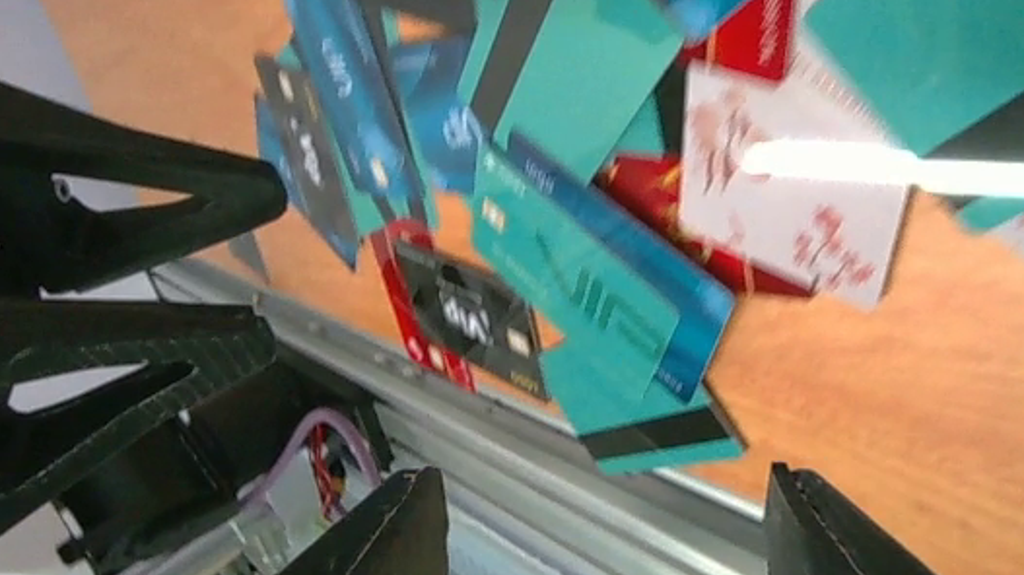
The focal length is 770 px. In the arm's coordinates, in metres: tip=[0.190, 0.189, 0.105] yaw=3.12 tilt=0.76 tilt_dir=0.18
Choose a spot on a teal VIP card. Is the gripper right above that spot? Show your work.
Teal VIP card: at (574, 43)
Spot straight below the gripper: (929, 215)
Offset right in the picture ≈ -0.092 m
Offset up in the picture ≈ 0.015 m
Picture right, in the arm's axes = (cos(yaw), sin(yaw)) = (cos(3.12), sin(3.12)) = (-1.000, 0.022)
Picture up, in the arm's axes = (-sin(yaw), cos(yaw)) = (-0.022, -1.000)
Move = offset right · picture right + offset up · picture up = -0.092 · (-1.000, 0.022) + 0.015 · (-0.022, -1.000) = (0.092, -0.017) m
New position = tip + move = (0.190, 0.189) + (0.092, -0.017) = (0.282, 0.172) m
Length of the move = √(0.092² + (-0.017)²) = 0.094 m
Lined up (within 0.02 m)? 0.094 ≥ 0.02, so no
